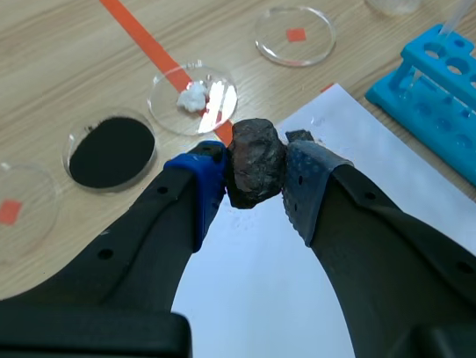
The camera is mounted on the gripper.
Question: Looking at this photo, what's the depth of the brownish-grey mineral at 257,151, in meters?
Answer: 0.140 m

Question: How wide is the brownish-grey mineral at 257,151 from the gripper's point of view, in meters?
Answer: 0.024 m

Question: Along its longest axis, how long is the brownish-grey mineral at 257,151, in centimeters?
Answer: 3.6 cm

